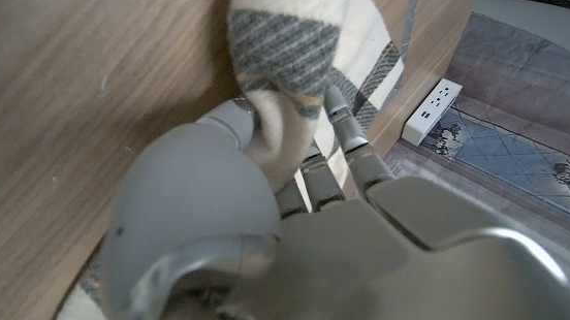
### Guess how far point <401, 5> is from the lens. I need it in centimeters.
22.0 cm

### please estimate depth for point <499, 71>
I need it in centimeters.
62.0 cm

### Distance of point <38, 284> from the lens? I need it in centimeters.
10.5 cm

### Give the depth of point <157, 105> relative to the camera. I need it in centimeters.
10.3 cm

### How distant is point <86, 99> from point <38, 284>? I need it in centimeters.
9.5 cm

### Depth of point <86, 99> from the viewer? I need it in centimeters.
8.2 cm

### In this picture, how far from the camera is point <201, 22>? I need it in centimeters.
9.9 cm

